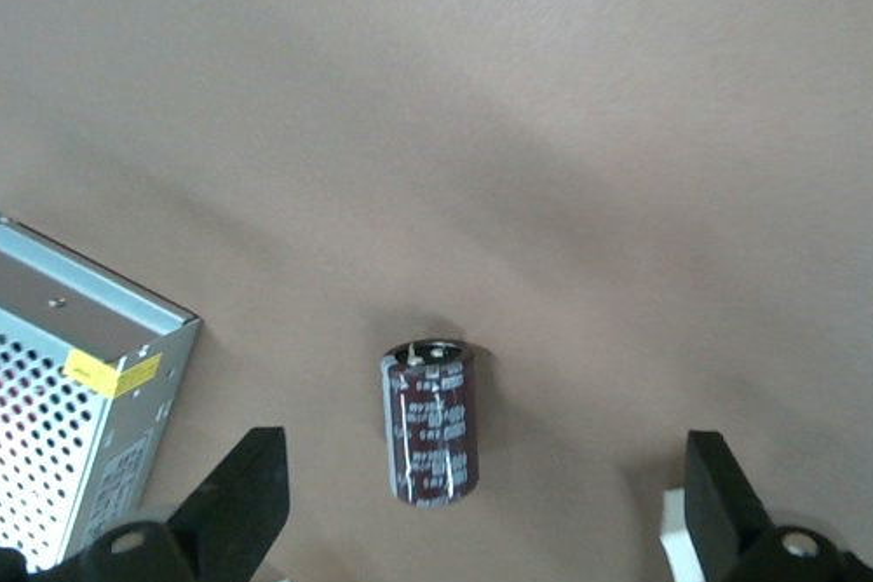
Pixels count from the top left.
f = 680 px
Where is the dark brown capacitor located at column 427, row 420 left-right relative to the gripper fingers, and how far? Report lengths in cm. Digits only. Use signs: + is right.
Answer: -2.2
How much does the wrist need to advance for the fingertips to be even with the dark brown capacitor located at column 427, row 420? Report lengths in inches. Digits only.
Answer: 1.9
